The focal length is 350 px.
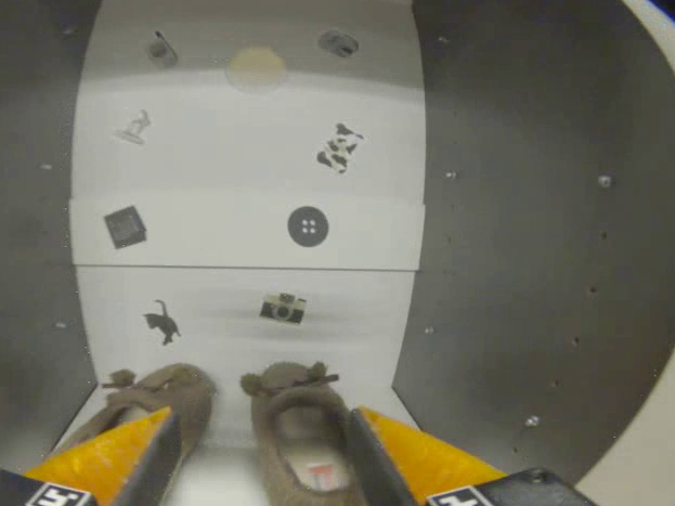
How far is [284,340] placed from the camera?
186mm

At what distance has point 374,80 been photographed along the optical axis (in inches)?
6.88

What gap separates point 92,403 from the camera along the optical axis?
14.9 cm

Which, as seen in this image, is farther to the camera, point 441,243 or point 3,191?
point 441,243

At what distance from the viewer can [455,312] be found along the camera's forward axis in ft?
0.512

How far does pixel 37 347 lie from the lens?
4.36 inches

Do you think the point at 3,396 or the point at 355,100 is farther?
the point at 355,100

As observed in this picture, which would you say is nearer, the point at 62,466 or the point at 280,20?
the point at 62,466

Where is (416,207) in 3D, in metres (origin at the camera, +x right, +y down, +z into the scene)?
(0.045, -0.029, 0.190)

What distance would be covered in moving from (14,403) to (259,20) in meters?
0.259

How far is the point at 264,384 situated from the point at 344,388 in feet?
0.170

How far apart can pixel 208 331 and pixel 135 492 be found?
0.118 metres

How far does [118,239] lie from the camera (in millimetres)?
155

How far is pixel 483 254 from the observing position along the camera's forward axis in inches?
5.51

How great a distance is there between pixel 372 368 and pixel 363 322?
37 mm

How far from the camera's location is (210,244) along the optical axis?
0.549ft

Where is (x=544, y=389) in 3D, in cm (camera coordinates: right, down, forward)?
(7.4, 4.9, 9.4)
